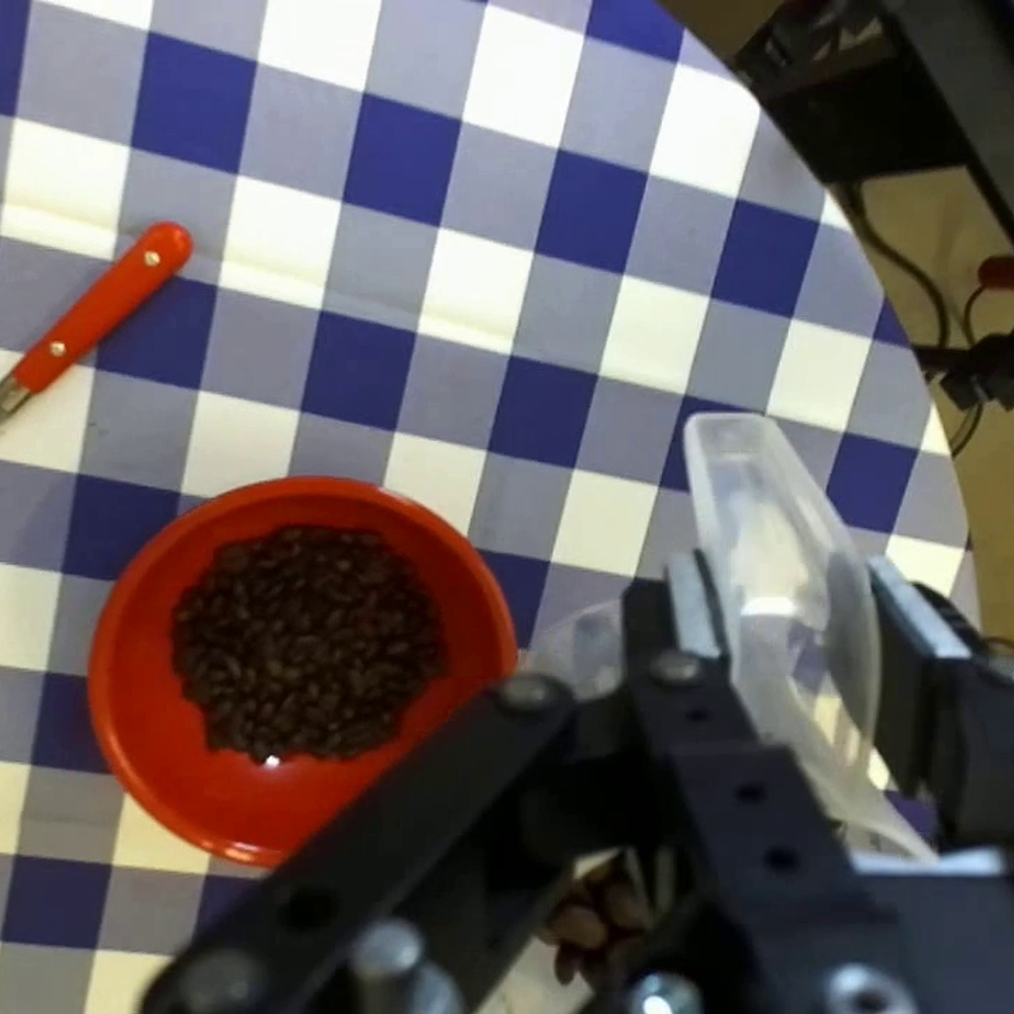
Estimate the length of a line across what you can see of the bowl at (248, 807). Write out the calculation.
Real size ≈ 16.0 cm
Edges: (120, 780), (437, 516)
Apparent size = √((437 - 120)² + (780 - 516)²) = 413 px
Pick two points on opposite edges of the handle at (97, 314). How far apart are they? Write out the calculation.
Real size ≈ 9.0 cm
Edges: (24, 388), (183, 229)
Apparent size = √((183 - 24)² + (388 - 229)²) = 225 px
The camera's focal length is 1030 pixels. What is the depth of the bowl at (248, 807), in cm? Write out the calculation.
Depth = focal length × real size / apparent size = 1030 × 16.0 / 413 = 39.9 cm
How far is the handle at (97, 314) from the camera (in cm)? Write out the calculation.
Depth = focal length × real size / apparent size = 1030 × 9.0 / 225 = 41.2 cm
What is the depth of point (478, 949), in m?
0.108
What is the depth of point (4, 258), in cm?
40.8
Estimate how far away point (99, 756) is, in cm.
45.7
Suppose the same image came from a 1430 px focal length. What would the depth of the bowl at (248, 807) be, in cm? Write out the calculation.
Depth = focal length × real size / apparent size = 1430 × 16.0 / 413 = 55.4 cm
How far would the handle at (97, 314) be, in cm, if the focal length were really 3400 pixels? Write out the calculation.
Depth = focal length × real size / apparent size = 3400 × 9.0 / 225 = 136.0 cm
